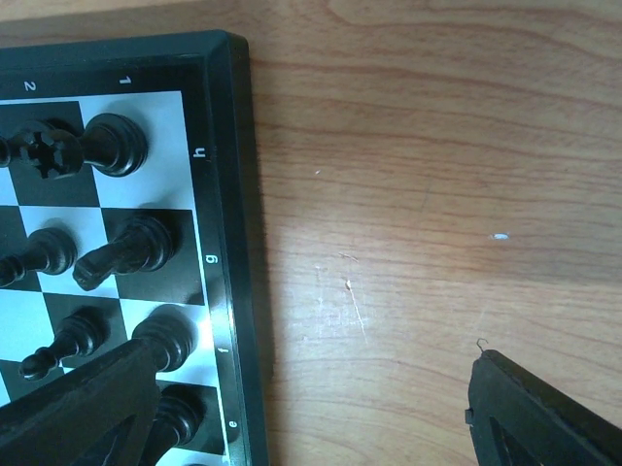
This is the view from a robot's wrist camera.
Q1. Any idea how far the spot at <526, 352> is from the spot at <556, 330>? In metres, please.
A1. 0.012

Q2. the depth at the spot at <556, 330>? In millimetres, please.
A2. 118

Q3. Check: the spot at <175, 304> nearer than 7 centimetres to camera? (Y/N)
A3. N

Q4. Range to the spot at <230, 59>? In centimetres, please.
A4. 10.0

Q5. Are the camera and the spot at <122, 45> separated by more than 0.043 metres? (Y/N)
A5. Y

